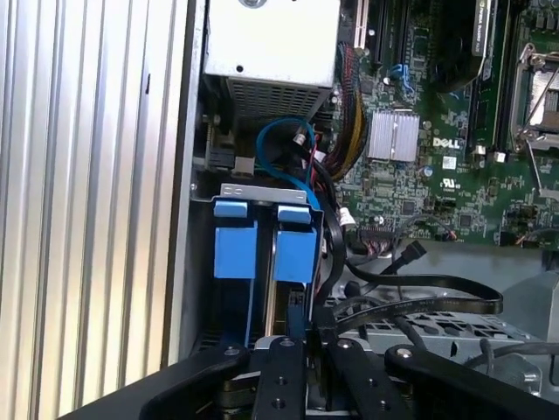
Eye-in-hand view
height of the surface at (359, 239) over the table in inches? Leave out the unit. 0.7
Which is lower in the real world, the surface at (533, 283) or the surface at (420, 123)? surface at (420, 123)
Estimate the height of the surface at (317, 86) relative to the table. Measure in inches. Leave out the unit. 6.4
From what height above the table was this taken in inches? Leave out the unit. 13.0
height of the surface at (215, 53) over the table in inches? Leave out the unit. 6.4
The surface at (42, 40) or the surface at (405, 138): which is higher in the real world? surface at (405, 138)
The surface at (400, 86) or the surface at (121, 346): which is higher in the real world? surface at (400, 86)
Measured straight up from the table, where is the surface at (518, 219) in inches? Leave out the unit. 0.7
